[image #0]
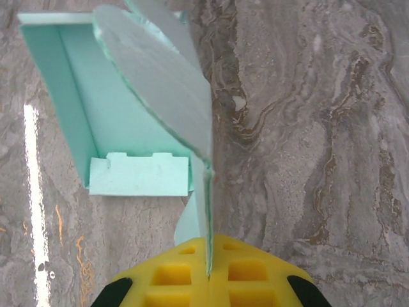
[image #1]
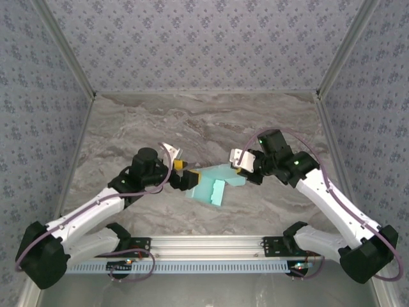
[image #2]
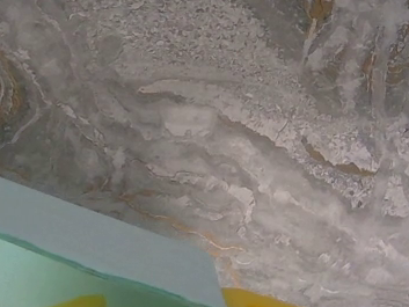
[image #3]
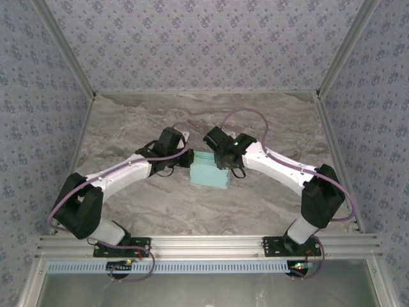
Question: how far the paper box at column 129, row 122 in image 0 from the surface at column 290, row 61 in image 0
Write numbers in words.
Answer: eleven inches

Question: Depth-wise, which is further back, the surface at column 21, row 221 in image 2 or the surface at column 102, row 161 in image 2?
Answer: the surface at column 102, row 161 in image 2

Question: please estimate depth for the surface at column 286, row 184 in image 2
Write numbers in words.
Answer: nine inches

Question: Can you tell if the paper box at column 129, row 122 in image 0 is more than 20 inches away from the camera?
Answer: no

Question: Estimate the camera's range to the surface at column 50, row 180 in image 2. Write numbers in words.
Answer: eight inches

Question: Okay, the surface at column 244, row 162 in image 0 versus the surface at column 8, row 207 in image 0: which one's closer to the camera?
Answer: the surface at column 8, row 207 in image 0

